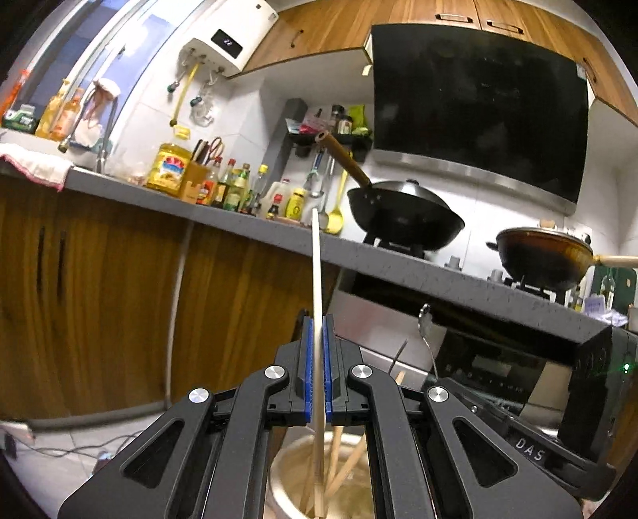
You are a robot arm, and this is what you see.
Question: Range to point column 325, row 53?
Answer: 72.6 cm

Question: What's the z-distance of point column 193, row 76 from the camera?
Answer: 84.2 cm

Question: Given point column 298, row 172 and point column 167, row 238, return the one closer to the camera.
Answer: point column 167, row 238

Question: Let me know whether point column 225, row 299 is farther from the camera than 23 cm. Answer yes or no.
Answer: yes

